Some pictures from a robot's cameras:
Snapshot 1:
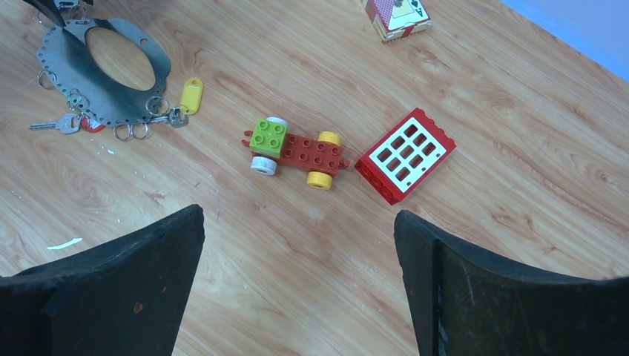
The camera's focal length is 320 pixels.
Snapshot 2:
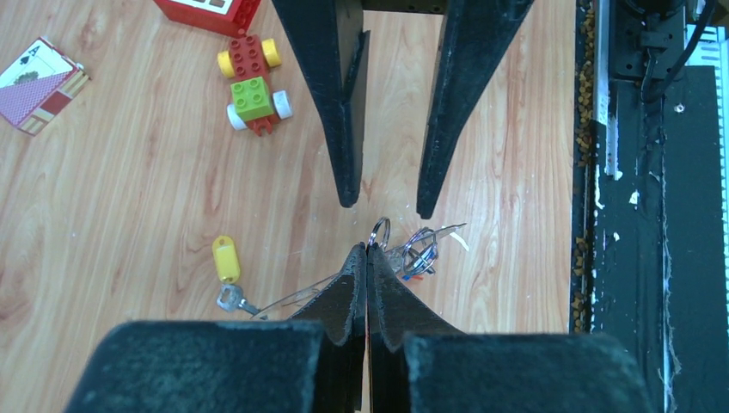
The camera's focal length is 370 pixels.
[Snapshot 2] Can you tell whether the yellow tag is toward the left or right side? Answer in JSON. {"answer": "left"}
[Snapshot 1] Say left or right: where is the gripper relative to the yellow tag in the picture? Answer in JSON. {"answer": "right"}
